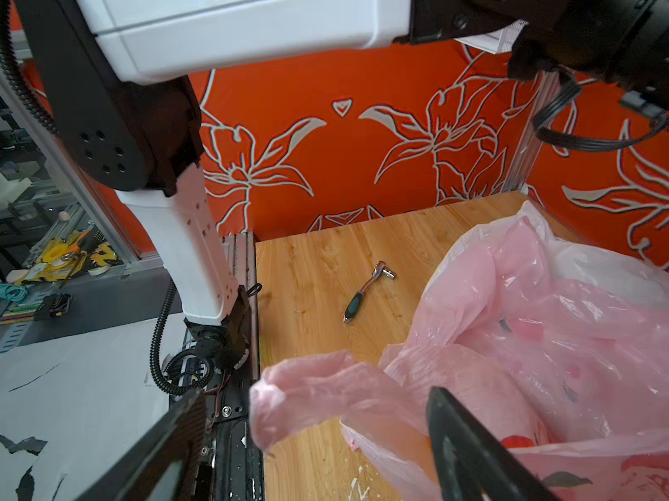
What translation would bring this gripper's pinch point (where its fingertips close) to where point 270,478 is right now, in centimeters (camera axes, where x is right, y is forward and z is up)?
(-8.0, 27.2, -23.0)

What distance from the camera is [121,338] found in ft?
1.69

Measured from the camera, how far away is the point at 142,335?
0.52 meters

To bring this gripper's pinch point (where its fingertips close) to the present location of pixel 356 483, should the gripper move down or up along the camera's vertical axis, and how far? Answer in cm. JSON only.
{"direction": "down", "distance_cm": 22.8}

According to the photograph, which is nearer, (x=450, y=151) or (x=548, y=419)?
(x=548, y=419)

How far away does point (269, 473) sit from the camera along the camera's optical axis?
37.2 cm

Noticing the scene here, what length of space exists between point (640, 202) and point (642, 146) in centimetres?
9.6

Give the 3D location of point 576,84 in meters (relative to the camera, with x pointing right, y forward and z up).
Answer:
(0.128, 0.155, 0.082)

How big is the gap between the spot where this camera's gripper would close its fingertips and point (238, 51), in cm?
19.0

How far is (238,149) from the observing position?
0.58 metres

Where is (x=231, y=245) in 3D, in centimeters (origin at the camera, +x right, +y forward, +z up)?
(-26.1, 68.8, 1.2)

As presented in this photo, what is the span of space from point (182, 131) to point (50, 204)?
40.80 inches

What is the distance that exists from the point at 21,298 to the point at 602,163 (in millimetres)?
1280

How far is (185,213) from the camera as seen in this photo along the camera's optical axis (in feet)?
0.82

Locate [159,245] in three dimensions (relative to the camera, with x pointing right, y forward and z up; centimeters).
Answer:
(-17.9, 27.5, 0.5)

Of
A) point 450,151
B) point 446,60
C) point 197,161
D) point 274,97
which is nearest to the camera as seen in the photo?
point 197,161

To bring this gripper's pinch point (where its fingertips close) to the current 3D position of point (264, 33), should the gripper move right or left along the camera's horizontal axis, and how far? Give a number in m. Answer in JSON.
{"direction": "left", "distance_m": 0.037}

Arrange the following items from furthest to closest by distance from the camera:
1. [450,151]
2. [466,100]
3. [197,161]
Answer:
1. [450,151]
2. [466,100]
3. [197,161]

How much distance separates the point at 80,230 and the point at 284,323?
2.218ft

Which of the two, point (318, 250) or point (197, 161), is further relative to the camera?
point (318, 250)

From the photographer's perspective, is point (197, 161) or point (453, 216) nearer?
point (197, 161)

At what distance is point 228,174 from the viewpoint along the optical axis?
0.61 meters

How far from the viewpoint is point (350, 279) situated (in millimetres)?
596

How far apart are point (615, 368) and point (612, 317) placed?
72 millimetres

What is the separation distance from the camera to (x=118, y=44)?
16.1cm

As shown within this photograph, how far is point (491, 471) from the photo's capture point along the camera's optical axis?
0.07 m

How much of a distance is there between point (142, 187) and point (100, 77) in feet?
0.26
